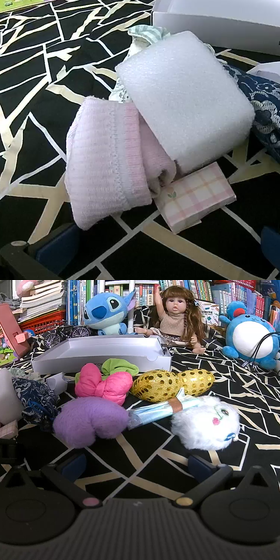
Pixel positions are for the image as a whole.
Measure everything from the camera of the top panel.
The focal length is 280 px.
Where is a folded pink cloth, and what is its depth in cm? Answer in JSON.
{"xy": [106, 159], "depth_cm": 13.2}
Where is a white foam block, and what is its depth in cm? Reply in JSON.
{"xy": [184, 103], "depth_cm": 12.9}
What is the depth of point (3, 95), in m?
0.225
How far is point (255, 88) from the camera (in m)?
0.144
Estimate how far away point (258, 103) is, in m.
0.140
